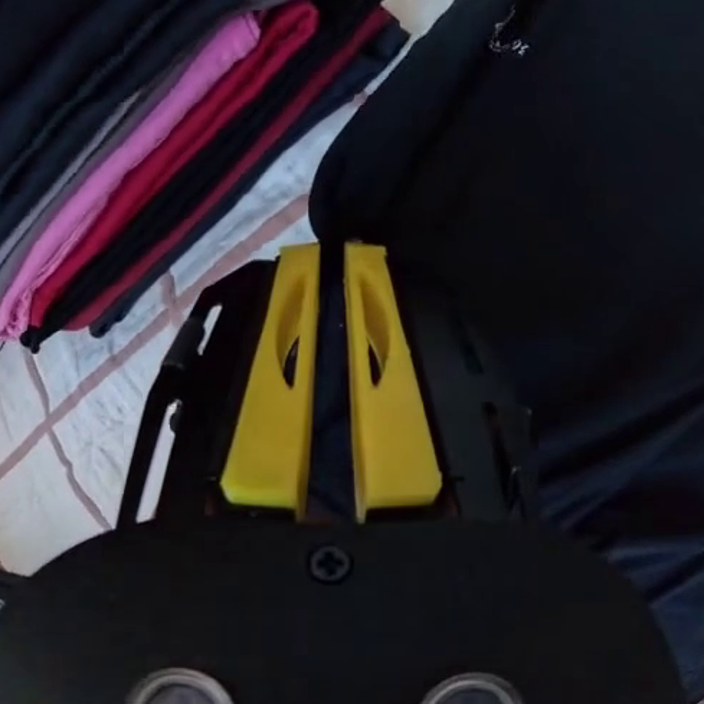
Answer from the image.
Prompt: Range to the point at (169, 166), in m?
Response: Somewhere near 0.197 m.

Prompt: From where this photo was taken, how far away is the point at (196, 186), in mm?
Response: Roughly 222 mm.

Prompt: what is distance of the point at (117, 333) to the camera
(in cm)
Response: Maybe 30.5 cm.

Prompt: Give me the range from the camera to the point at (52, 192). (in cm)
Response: The depth is 15.1 cm.

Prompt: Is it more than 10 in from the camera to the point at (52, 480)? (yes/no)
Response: yes

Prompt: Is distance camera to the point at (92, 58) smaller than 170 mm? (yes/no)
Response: yes

